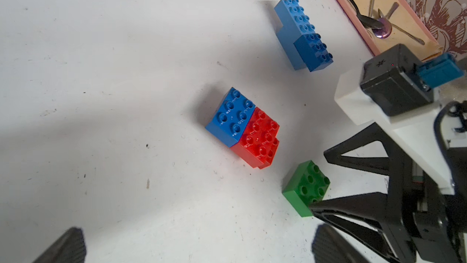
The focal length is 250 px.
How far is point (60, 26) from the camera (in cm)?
26.2
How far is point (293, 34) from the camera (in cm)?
36.8
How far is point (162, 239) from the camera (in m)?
0.212
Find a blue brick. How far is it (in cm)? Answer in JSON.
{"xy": [231, 117], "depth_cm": 25.0}
